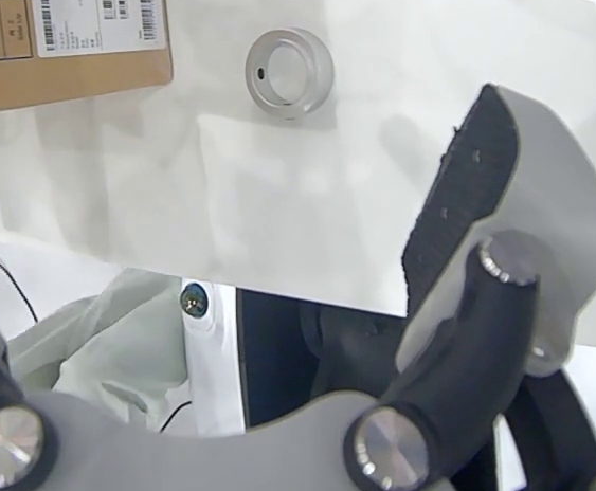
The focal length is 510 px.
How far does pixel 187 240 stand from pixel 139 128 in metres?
0.092

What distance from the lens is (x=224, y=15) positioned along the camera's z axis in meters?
0.287

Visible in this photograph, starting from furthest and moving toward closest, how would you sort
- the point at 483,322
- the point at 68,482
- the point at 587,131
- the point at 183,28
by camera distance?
the point at 183,28 → the point at 587,131 → the point at 483,322 → the point at 68,482

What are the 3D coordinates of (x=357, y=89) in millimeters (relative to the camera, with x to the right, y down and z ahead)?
(29, -78, 260)

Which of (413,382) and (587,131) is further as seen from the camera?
(587,131)

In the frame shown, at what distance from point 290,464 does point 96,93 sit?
10.22 inches

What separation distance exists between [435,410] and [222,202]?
278mm

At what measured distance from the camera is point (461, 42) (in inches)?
8.85

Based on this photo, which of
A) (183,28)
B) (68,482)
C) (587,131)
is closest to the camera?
(68,482)

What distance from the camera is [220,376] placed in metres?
0.759

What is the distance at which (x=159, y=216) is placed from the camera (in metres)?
0.382

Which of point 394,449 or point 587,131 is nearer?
point 394,449

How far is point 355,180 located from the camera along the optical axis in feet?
0.919

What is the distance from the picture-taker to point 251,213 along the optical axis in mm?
330

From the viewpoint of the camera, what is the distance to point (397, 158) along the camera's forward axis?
0.263 meters

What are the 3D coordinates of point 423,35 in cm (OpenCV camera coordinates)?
(5.9, -9.6, 23.2)

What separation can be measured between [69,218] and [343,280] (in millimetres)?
285

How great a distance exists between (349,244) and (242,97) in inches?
4.22

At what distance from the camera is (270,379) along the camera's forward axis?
0.738m

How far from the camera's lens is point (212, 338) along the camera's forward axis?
0.747m

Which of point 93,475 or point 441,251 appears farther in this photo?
point 441,251

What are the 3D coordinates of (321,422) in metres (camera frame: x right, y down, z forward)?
(0.002, 0.021, 0.071)

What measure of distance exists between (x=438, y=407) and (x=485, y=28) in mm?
192
